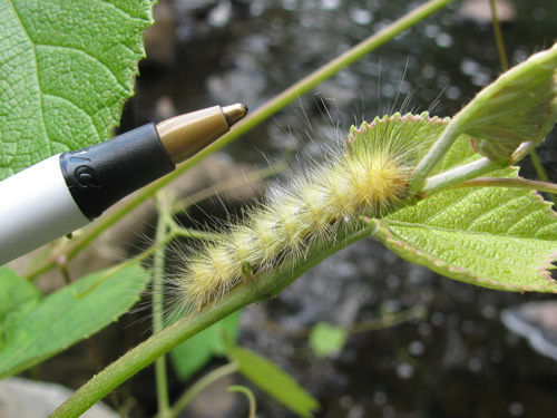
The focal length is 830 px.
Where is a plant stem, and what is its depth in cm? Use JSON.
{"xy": [459, 175], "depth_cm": 9.0}
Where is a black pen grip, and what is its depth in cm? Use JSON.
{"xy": [114, 168], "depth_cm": 9.2}
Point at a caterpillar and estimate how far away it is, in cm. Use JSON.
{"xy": [310, 206], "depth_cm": 11.7}
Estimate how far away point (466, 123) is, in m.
0.085
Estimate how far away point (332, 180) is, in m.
0.116
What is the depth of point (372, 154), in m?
0.116
